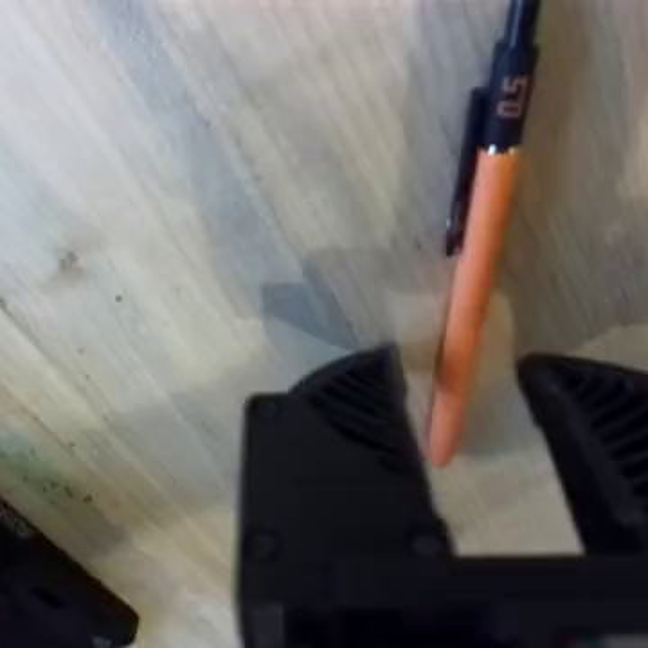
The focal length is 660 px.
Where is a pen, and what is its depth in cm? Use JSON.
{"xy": [499, 101], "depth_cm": 15.4}
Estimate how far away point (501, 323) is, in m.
0.20
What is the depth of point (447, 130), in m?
0.17
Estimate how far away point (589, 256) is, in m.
0.19
